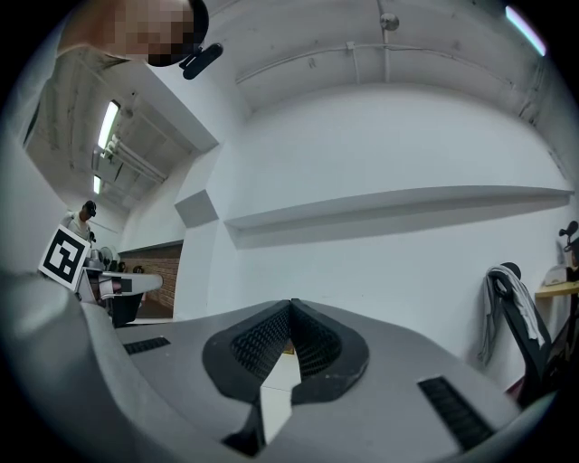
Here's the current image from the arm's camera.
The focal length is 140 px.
Between the surface at <217, 193> and the surface at <392, 149>, what's the distance? I need it in cm. Number only. Answer: 105.9
I want to know how far the surface at <172, 295> is from the camera. I need it in cm. Number only. Answer: 102.6
distance camera the surface at <381, 219>
I need it in cm. Number only. Answer: 64.0
Could you work out the distance between the surface at <331, 193> and the surface at <375, 221>? I need it in cm. Number only. Answer: 28.7
